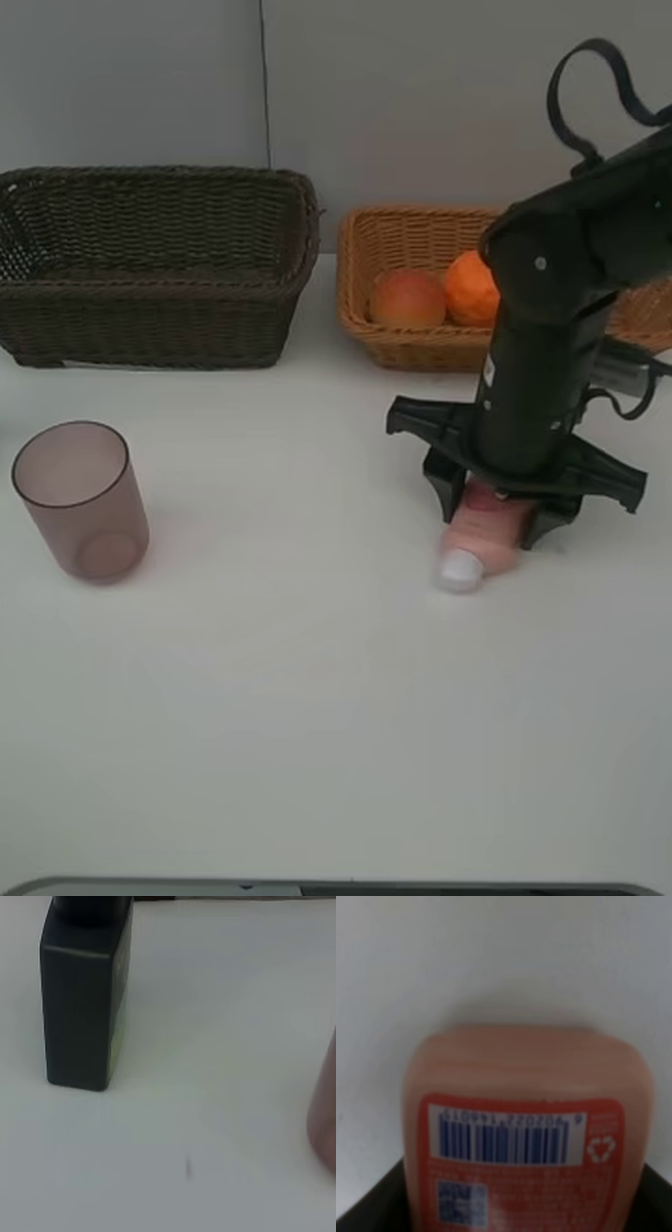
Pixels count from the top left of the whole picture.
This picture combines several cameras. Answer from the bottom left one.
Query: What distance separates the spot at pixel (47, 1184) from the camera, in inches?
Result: Somewhere near 16.1 inches.
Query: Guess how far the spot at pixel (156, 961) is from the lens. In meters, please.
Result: I'd estimate 0.516 meters.
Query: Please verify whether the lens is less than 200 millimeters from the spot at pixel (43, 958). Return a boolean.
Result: false
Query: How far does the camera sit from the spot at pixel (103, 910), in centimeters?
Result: Maybe 36.4 centimeters.
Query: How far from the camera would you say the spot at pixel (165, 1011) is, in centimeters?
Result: It's about 48.9 centimeters away.
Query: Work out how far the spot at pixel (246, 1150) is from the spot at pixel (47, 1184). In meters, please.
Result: Roughly 0.103 meters in a straight line.
